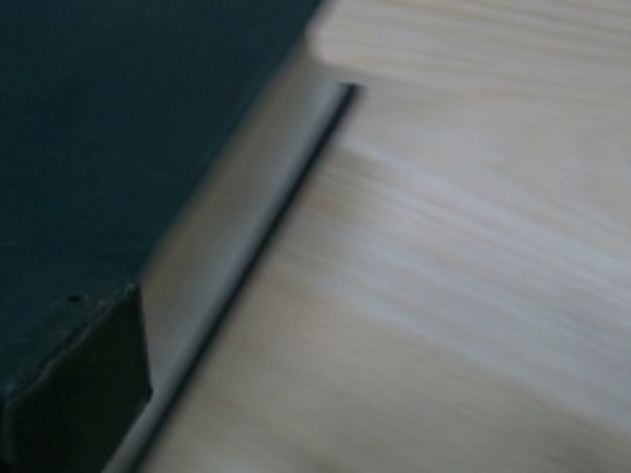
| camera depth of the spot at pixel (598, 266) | 0.128 m |
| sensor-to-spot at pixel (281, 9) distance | 0.158 m |
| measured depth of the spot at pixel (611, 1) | 0.172 m |
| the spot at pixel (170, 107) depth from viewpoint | 0.140 m |
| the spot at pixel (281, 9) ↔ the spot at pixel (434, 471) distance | 0.124 m |
